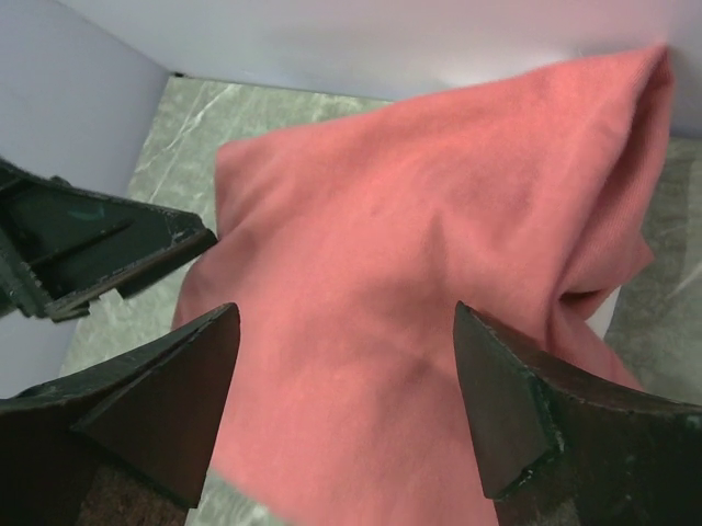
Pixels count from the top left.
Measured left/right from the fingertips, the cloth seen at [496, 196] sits 5.4 cm to the right.
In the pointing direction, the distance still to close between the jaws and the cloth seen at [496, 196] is 3.5 cm.
